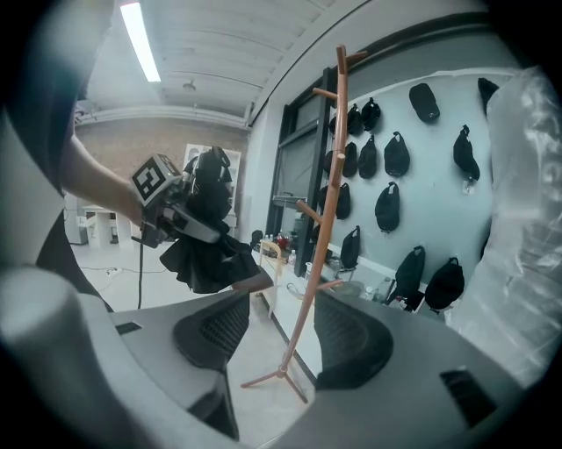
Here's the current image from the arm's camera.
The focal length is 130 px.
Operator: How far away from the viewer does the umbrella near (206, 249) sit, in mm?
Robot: Looks like 207 millimetres.
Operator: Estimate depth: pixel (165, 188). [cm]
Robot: The depth is 16.6 centimetres.
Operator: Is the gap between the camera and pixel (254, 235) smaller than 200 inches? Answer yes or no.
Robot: Yes
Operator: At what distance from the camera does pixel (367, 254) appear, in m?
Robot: The depth is 0.752 metres.
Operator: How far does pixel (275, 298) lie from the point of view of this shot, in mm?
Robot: 1082 millimetres, roughly.
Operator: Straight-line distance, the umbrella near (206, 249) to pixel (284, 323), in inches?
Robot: Approximately 42.2 inches.
